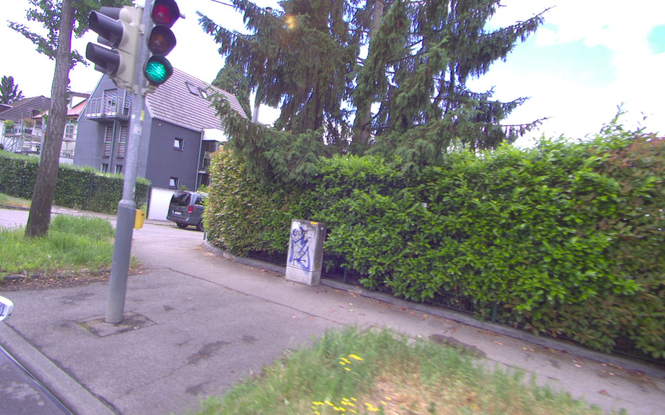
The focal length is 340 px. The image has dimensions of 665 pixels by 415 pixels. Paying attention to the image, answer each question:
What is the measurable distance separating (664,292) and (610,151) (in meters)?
1.71

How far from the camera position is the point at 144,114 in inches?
142

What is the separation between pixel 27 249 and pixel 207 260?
2933mm

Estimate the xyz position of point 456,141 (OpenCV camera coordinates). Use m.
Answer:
(1.94, -1.14, 5.41)

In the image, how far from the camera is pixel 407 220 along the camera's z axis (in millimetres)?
5470

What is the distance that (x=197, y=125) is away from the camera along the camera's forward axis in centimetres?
2637

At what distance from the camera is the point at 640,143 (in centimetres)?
431

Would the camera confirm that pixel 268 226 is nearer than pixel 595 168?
No

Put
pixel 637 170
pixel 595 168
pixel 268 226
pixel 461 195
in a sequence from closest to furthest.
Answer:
pixel 637 170, pixel 595 168, pixel 461 195, pixel 268 226

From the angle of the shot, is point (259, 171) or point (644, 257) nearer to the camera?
point (644, 257)

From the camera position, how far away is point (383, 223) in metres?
5.72

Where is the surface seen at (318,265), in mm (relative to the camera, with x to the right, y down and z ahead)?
(-275, 856, 6245)

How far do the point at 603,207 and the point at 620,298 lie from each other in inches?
42.5

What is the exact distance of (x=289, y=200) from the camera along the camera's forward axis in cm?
694

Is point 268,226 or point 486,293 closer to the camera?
point 486,293

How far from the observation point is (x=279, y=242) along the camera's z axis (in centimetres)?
695

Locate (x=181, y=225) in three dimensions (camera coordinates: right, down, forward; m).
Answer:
(-8.13, 0.44, 18.24)

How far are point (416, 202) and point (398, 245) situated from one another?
73 cm

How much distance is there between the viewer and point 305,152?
21.7ft

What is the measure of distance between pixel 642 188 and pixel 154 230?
50.0 feet

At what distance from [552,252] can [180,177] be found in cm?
2535

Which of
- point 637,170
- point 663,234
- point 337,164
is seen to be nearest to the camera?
point 663,234

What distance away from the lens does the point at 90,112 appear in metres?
25.6
